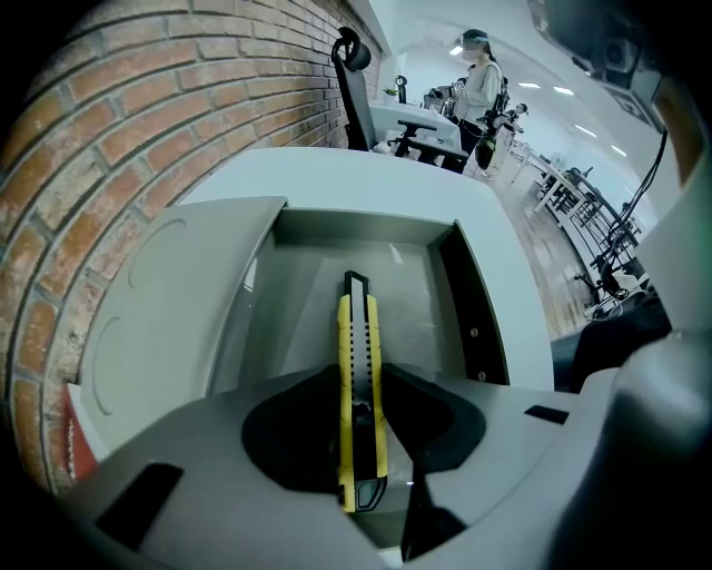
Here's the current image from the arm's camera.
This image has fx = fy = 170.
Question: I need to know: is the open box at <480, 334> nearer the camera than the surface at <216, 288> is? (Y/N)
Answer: N

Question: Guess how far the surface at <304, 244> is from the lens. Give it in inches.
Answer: around 6.1 in

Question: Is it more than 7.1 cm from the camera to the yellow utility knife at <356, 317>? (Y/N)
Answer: Y

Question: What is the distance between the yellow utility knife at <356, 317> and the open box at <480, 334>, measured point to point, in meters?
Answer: around 0.092 m

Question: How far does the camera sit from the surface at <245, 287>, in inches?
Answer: around 3.8 in

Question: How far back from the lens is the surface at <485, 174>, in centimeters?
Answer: around 218.5 cm

